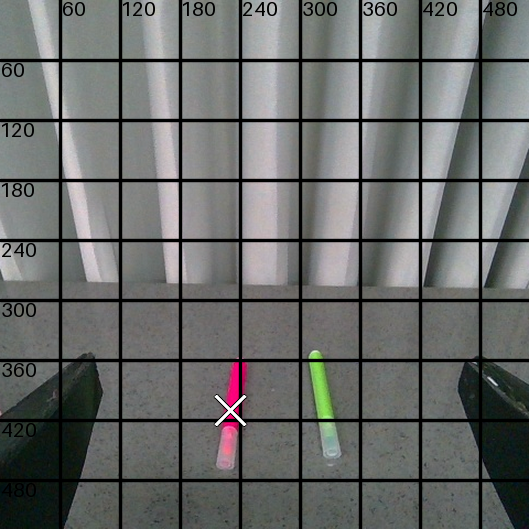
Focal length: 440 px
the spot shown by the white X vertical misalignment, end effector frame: 260 mm down
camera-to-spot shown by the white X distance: 423 mm
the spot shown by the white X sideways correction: 14 mm to the left
